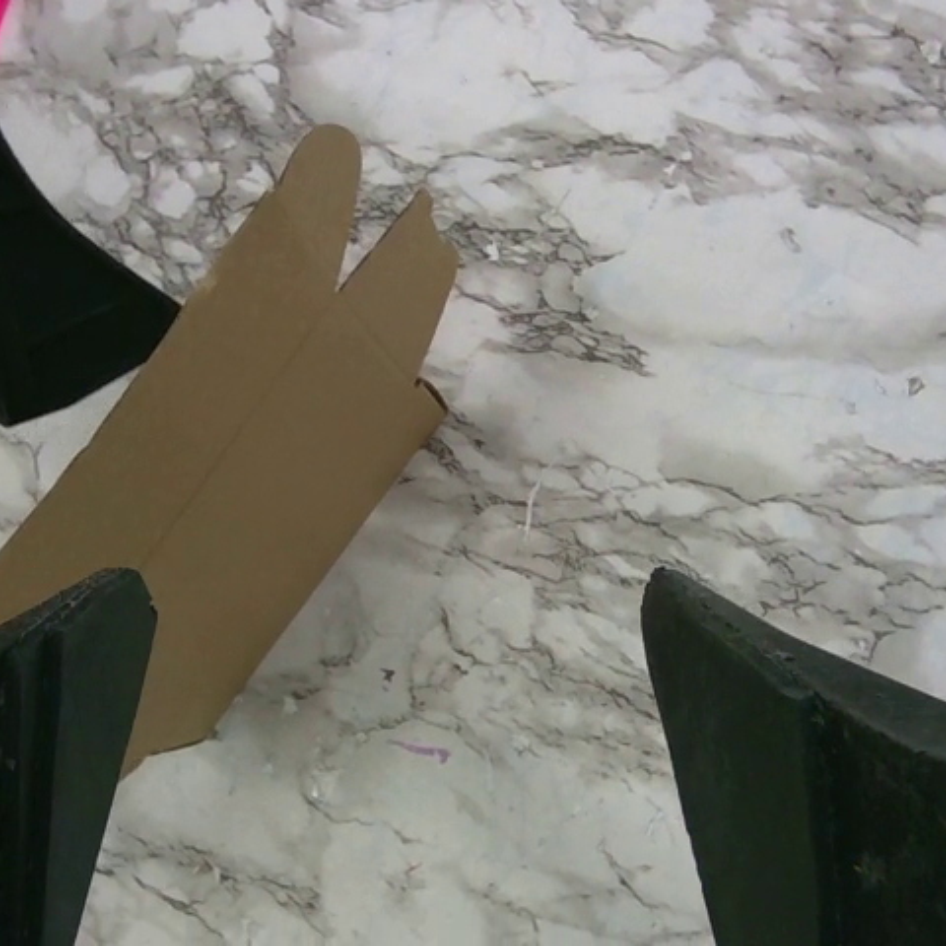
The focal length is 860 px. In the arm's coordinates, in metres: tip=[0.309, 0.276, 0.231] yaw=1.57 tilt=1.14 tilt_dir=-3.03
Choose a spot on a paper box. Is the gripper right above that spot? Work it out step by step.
Paper box: at (274, 414)
Spot straight below the gripper: (534, 653)
Gap right in the picture ≈ -0.064 m
Gap up in the picture ≈ 0.068 m
Picture right, in the arm's axes = (cos(yaw), sin(yaw)) = (cos(1.57), sin(1.57)) = (0.001, 1.000)
Picture up, in the arm's axes = (-sin(yaw), cos(yaw)) = (-1.000, 0.001)
Move = gap right * picture right + gap up * picture up = -0.064 * (0.001, 1.000) + 0.068 * (-1.000, 0.001) = (-0.068, -0.064) m
Goal = tip + move = (0.309, 0.276) + (-0.068, -0.064) = (0.241, 0.212) m
Distance to move = sqrt((-0.068)^2 + (-0.064)^2) = 0.093 m
Lined up (within 0.02 m)? 0.093 >= 0.02, so no
